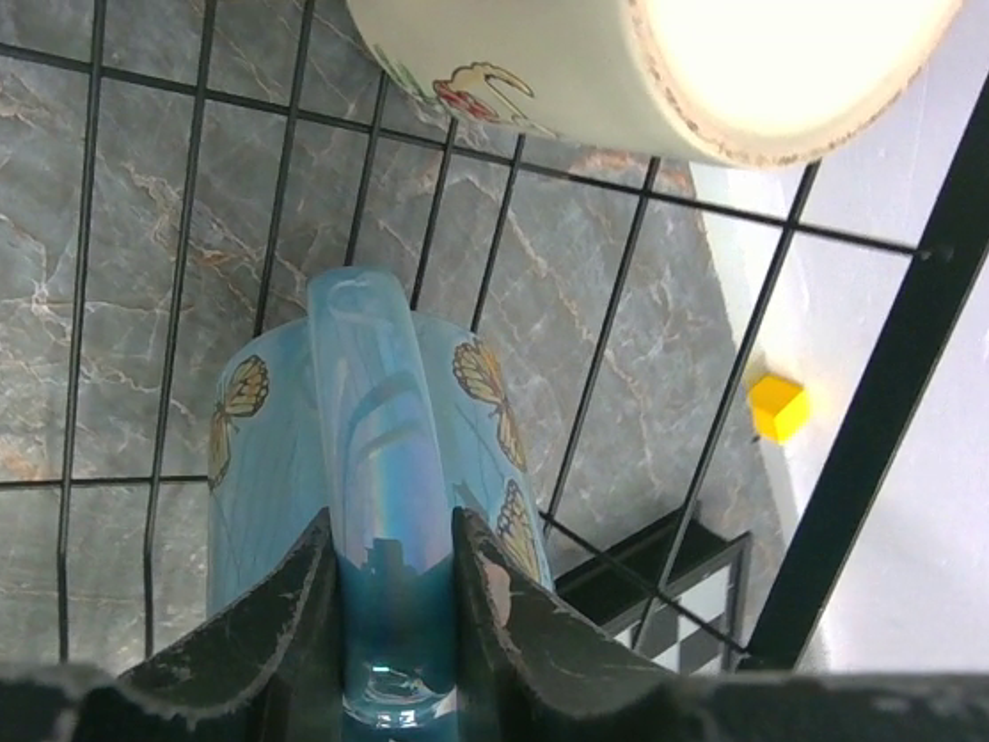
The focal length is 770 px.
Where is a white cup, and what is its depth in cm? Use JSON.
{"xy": [714, 80], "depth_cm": 13.8}
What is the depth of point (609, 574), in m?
0.401
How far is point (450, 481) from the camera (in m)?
0.157
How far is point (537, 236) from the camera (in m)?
0.304
